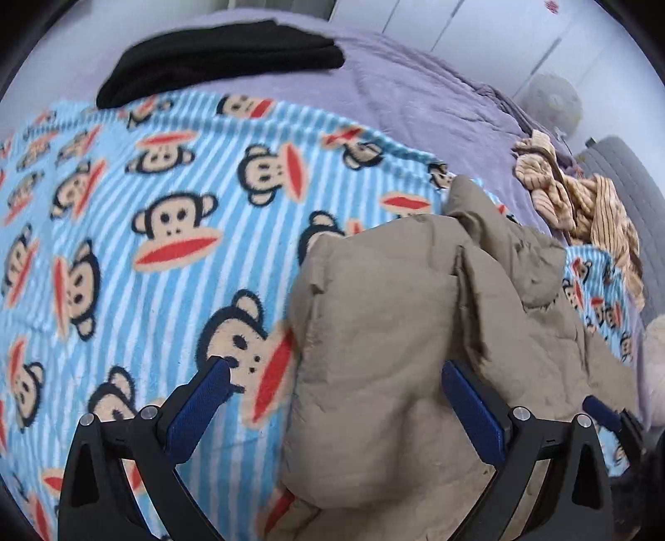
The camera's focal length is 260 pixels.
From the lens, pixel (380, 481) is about 11.5 cm away.
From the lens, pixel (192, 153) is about 20.9 cm away.
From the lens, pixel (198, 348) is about 15.1 cm away.
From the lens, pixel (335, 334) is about 14.3 cm away.
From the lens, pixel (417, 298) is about 16.2 cm away.
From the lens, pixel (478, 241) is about 24.1 cm away.
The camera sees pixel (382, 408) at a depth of 13.4 cm.
